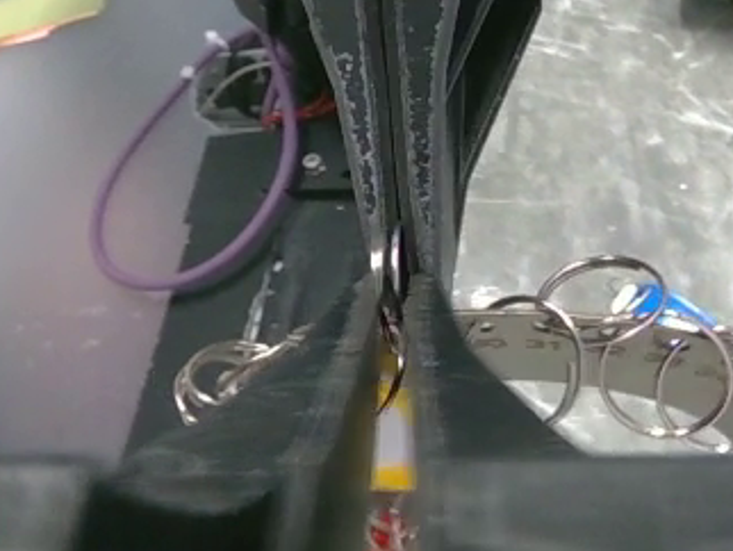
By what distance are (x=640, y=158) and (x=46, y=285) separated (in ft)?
1.14

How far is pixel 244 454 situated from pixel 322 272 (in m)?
0.41

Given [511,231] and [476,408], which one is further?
[511,231]

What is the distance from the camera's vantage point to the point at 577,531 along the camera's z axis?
0.03 metres

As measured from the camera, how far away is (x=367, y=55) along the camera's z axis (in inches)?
5.67

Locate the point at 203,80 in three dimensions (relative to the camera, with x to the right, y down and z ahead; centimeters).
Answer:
(-10.7, -12.8, 58.6)

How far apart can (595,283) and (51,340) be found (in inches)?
11.82

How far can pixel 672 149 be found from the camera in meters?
0.47

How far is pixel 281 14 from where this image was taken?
467mm

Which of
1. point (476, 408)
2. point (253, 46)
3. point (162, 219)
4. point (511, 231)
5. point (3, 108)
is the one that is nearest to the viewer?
point (476, 408)

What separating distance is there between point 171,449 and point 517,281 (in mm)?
384

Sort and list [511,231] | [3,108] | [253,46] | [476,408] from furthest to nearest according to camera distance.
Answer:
[3,108]
[253,46]
[511,231]
[476,408]

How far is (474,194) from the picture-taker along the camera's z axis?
1.606 ft

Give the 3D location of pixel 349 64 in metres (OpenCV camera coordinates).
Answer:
(-0.003, -0.035, 0.145)

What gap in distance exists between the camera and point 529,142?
0.50 metres

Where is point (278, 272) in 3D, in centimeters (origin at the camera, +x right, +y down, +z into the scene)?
(-4.7, -0.3, 49.4)

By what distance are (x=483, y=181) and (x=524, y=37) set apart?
0.31 meters

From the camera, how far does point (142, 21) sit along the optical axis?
2.111 feet

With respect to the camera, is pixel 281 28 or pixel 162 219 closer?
pixel 281 28

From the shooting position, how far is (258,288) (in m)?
0.49

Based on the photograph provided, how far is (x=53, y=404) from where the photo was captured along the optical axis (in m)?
0.49

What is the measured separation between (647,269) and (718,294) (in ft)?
0.12

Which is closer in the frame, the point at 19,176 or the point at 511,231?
the point at 511,231
